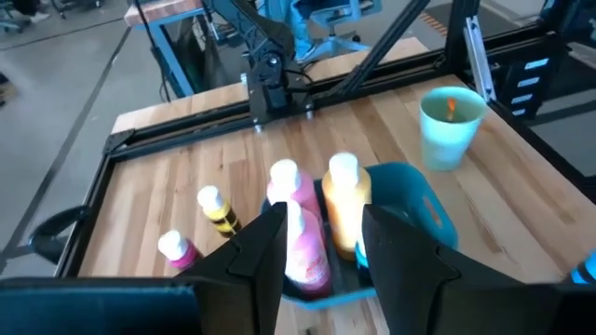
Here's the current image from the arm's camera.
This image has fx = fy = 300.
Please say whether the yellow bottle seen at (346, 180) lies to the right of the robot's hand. yes
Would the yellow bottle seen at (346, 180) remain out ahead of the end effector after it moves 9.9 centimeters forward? yes
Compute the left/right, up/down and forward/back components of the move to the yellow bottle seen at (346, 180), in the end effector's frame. 3.4 centimeters to the right, 5.1 centimeters down, 16.9 centimeters forward
